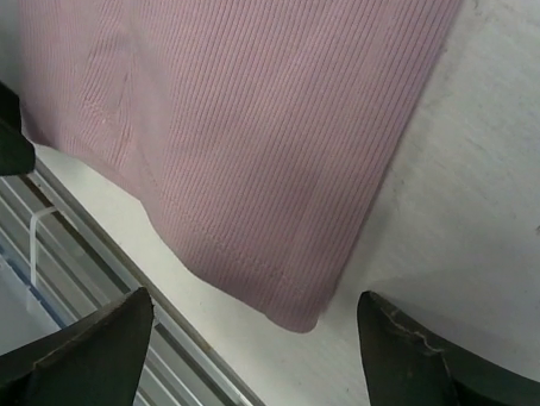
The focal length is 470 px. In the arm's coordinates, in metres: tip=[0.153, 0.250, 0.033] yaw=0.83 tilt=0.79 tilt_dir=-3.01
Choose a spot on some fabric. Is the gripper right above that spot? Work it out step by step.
Fabric: pixel (243, 92)
Spot straight below the gripper: (285, 283)
Error right in the picture ≈ -0.018 m
Error up in the picture ≈ 0.062 m
Picture right, in the arm's axes = (cos(yaw), sin(yaw)) = (cos(0.83), sin(0.83)) = (0.675, 0.738)
Picture up, in the arm's axes = (-sin(yaw), cos(yaw)) = (-0.738, 0.675)
Move = error right × picture right + error up × picture up = -0.018 × (0.675, 0.738) + 0.062 × (-0.738, 0.675) = (-0.058, 0.029) m
Target = tip + move = (0.153, 0.250) + (-0.058, 0.029) = (0.095, 0.279) m
Distance to move = √((-0.058)² + 0.029²) = 0.065 m
Lined up (within 0.02 m)? 0.065 ≥ 0.02, so no
